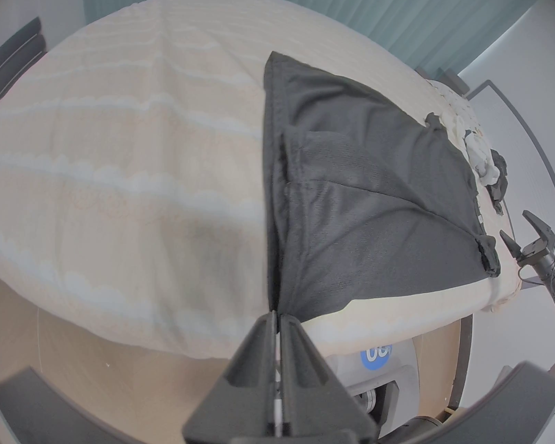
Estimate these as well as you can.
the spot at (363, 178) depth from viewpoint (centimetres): 14.2
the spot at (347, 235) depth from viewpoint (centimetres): 12.9
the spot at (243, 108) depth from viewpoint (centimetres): 15.2
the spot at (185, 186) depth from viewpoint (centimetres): 10.8
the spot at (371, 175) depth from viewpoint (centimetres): 14.4
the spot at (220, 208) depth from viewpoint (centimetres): 11.3
